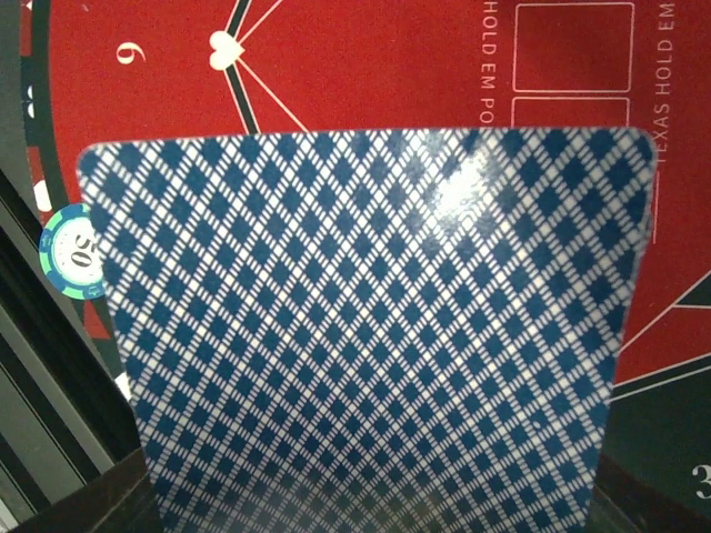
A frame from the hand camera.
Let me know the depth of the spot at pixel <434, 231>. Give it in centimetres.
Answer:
Roughly 5 cm from the viewpoint.
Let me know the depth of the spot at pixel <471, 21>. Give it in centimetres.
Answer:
Roughly 18 cm from the viewpoint.
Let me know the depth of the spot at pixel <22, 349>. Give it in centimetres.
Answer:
Roughly 20 cm from the viewpoint.
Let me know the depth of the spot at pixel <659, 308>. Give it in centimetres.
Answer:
Roughly 17 cm from the viewpoint.
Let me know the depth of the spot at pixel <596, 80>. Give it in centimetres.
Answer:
Roughly 17 cm from the viewpoint.
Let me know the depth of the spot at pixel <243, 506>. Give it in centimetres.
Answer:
Roughly 6 cm from the viewpoint.
